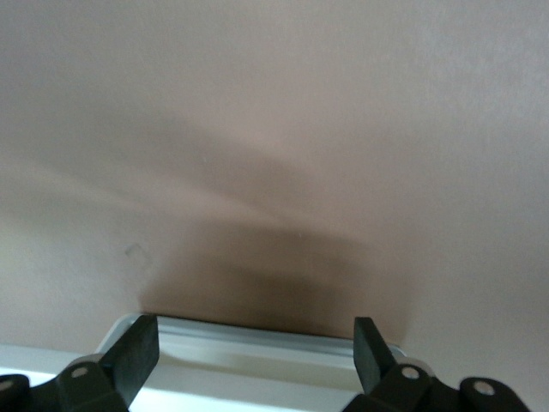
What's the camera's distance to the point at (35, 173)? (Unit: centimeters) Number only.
27.7
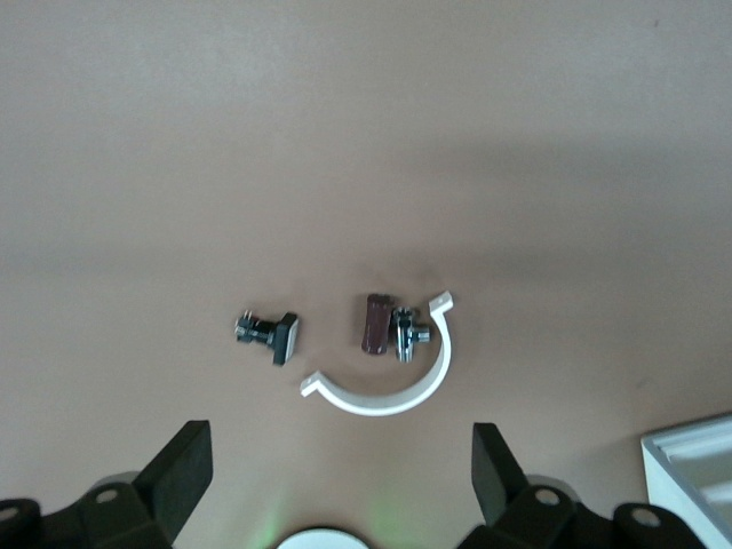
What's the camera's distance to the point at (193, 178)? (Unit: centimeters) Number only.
42.9
